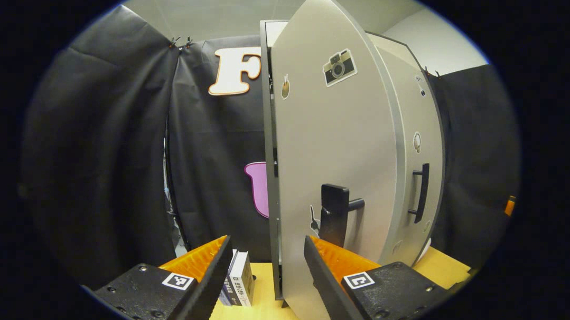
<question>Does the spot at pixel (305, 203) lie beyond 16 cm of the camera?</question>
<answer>yes</answer>
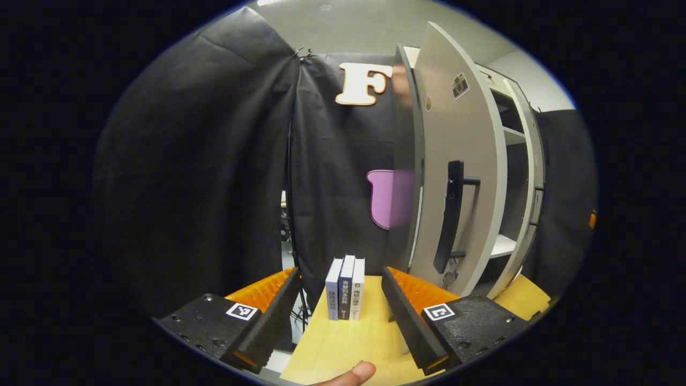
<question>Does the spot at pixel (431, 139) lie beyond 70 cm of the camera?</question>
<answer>no</answer>
